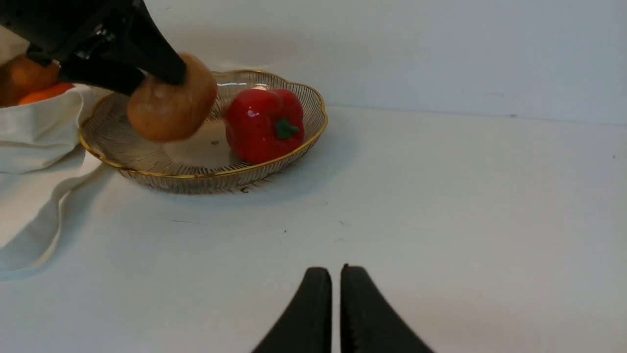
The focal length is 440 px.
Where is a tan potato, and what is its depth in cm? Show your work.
Position in the image: (168, 108)
Opposite edges: (141, 134), (207, 68)
Span in the image = √((207 - 141)² + (134 - 68)²) = 93 px
True span ≈ 7.7 cm
Distance = focal length × true span / span in the image = 440 × 7.7 / 93 = 36.4 cm
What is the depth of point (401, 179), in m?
0.430
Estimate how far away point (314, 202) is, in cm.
39.8
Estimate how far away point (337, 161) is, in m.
0.458
